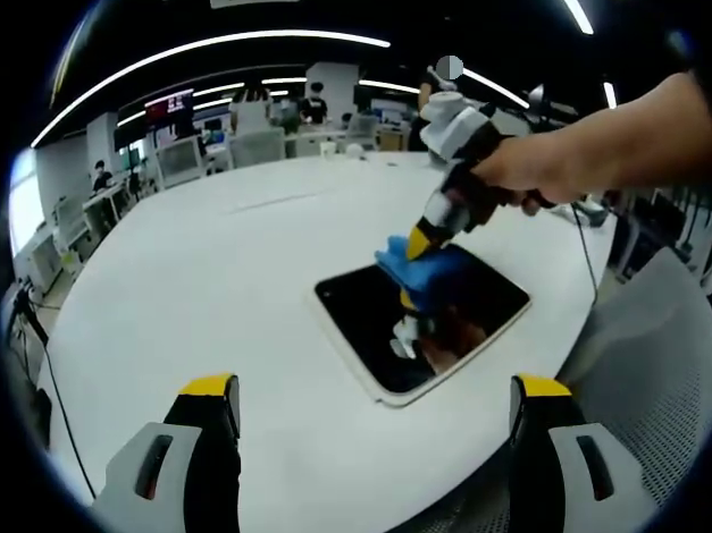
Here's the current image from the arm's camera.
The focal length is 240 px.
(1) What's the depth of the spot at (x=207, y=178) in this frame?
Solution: 89.9 cm
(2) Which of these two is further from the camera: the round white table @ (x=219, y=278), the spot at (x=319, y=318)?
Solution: the round white table @ (x=219, y=278)
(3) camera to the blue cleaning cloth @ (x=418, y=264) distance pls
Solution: 26.8 cm
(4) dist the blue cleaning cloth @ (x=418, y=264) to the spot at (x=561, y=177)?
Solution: 18.0 cm
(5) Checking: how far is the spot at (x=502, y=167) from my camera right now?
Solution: 16.5 cm
